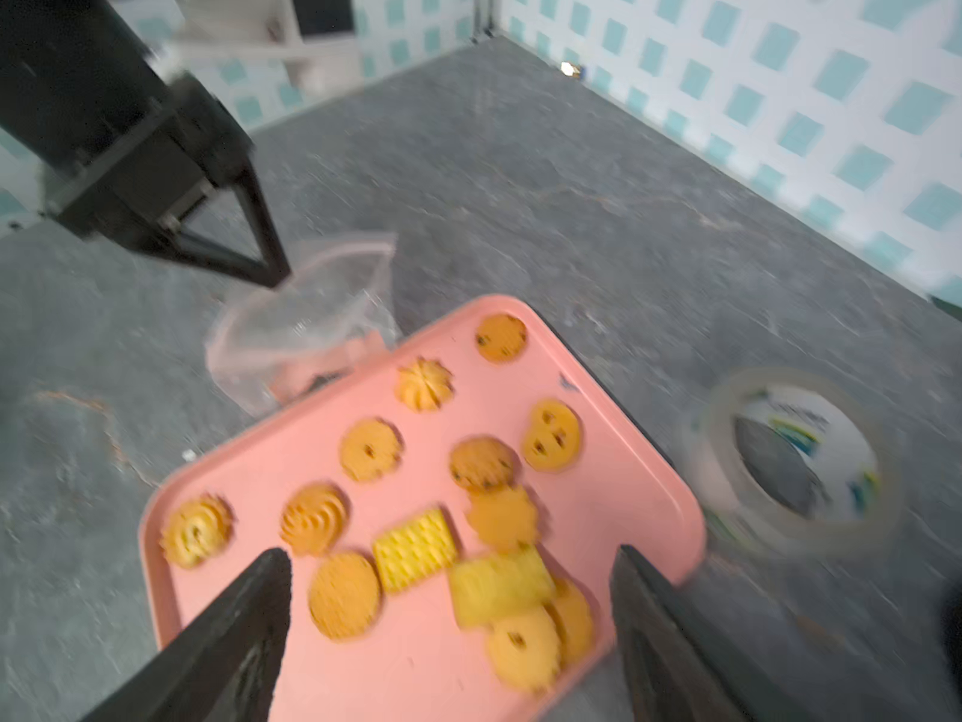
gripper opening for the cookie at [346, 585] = 1.6 inches
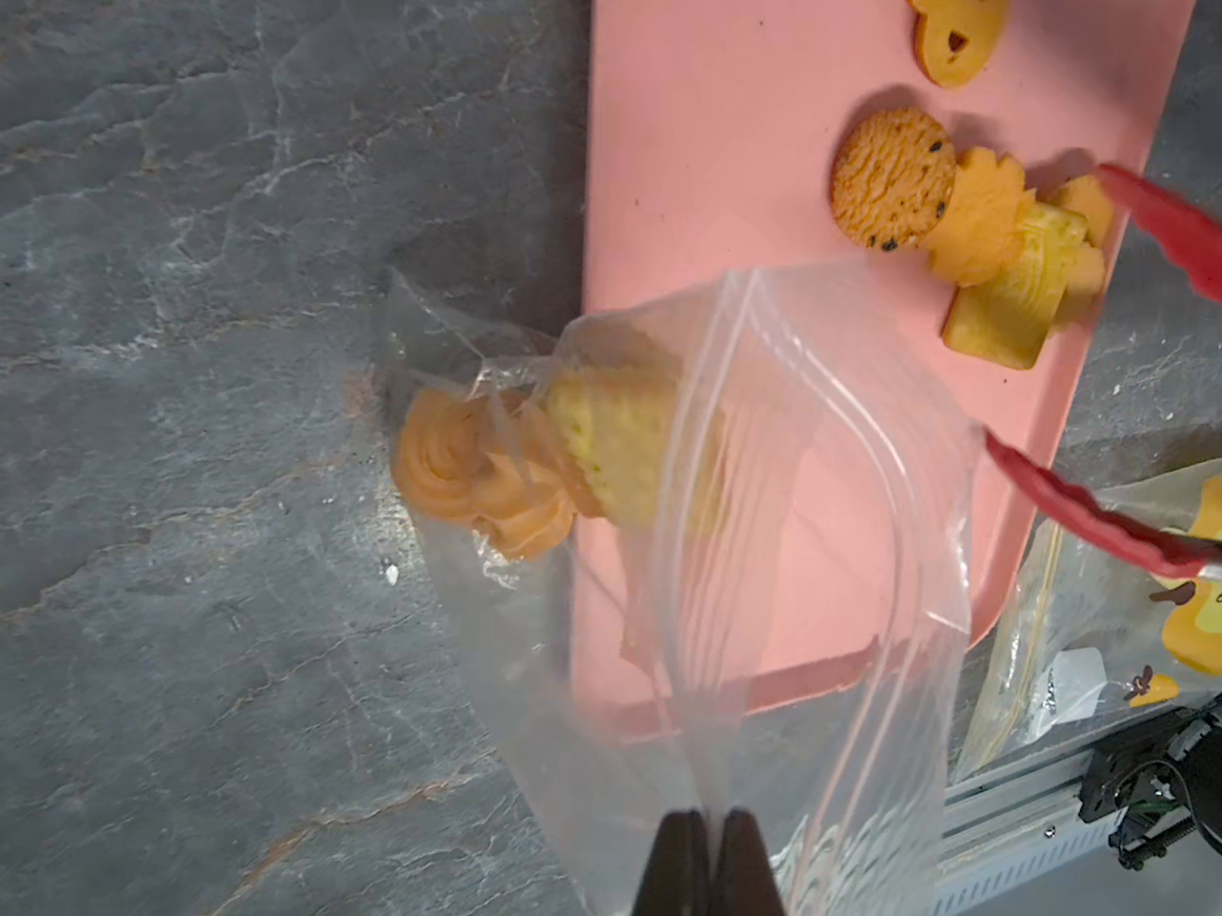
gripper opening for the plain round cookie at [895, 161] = 1.6 inches
